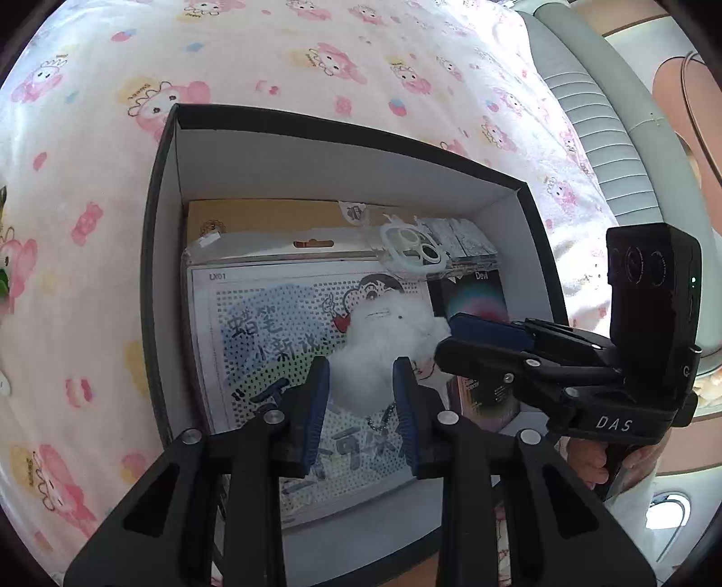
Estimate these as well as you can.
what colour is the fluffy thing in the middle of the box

White

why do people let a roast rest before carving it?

Resting lets the juices settle back into the meat so less runs out when it's cut.

Measure how far the point at (449, 481) and the point at (222, 443) are from each other. (Unit: cm) No need to be exact. Number only.

6

The white plush toy near (383, 343) nearer to the lens than the box near (153, 253)?

no

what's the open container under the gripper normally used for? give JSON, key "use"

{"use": "storing or carrying things"}

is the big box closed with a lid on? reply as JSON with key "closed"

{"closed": false}

how far away is the box near (153, 253) from the white plush toy near (383, 343)
(Unit: cm) No need to be exact. Number only.

11

